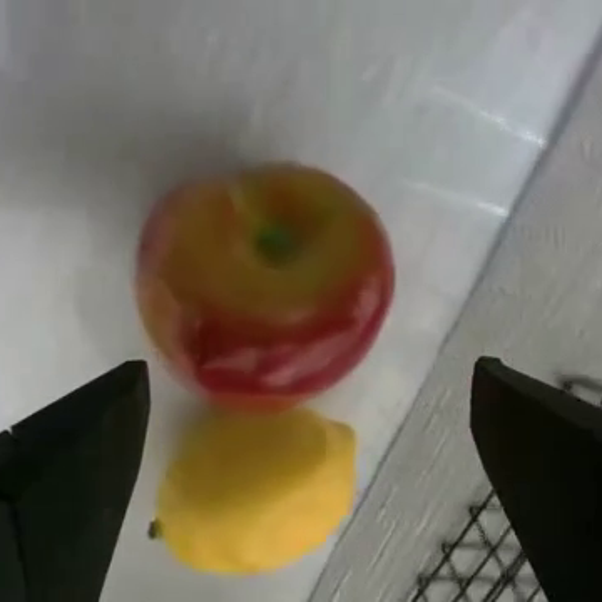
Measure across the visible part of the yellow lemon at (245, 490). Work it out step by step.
Actual span ~ 6.3 cm
Endpoints: (159, 490), (353, 490)
Span in the image = 353 - 159 = 194 px
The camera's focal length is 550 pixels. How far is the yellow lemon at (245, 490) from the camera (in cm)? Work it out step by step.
Depth = focal length * actual span / span in the image = 550 * 6.3 / 194 = 17.9 cm
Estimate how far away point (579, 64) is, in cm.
16.7
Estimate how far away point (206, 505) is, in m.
0.162
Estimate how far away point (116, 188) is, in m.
0.147
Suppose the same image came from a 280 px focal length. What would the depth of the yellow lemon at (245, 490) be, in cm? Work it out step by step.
Depth = focal length * actual span / span in the image = 280 * 6.3 / 194 = 9.1 cm
